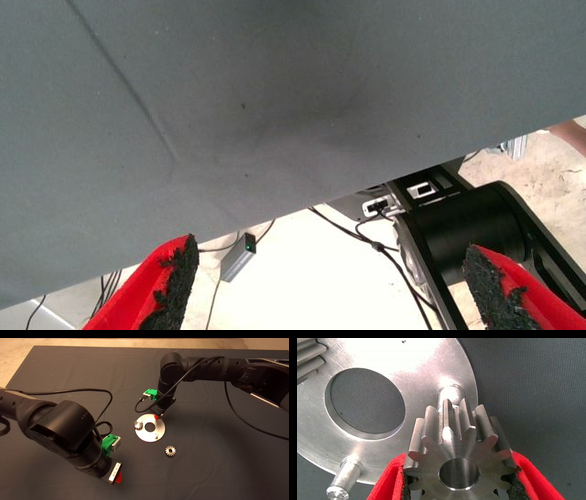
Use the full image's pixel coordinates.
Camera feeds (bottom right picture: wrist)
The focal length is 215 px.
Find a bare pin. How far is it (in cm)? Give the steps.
Pixel: (346, 480)
Edge pixels: (336, 473), (354, 483)
Size in the image = √((354 - 336)² + (483 - 473)²) = 21 px
True size ≈ 1.3 cm
Depth = focal length · true size / size in the image = 215 · 1.3 / 21 = 13.3 cm
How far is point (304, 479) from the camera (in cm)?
17.4
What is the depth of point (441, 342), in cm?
10.9
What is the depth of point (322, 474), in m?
0.170
